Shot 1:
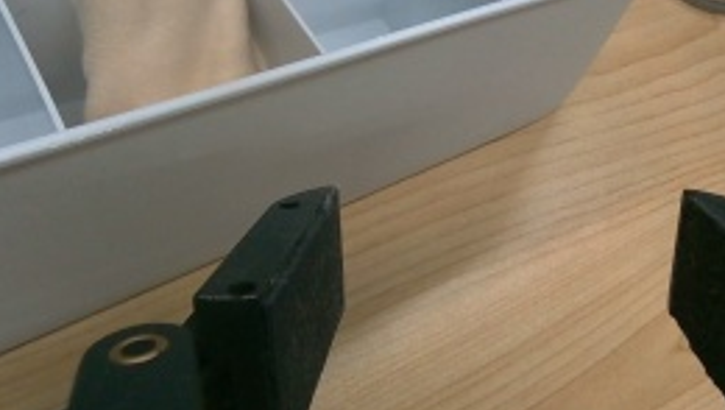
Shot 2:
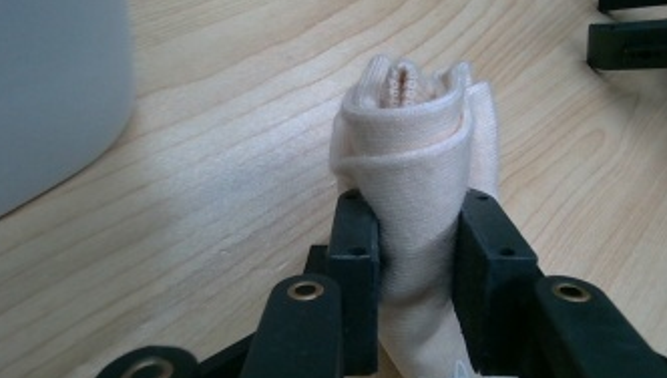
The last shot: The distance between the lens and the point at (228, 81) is 159mm.
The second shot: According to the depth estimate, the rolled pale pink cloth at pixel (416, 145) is 80mm from the camera.
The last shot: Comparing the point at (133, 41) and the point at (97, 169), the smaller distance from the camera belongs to the point at (97, 169).
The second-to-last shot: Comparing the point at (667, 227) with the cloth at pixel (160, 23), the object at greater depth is the point at (667, 227).
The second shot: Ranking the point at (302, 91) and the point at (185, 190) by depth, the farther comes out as the point at (302, 91).
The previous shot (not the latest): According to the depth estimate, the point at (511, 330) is 184mm from the camera.
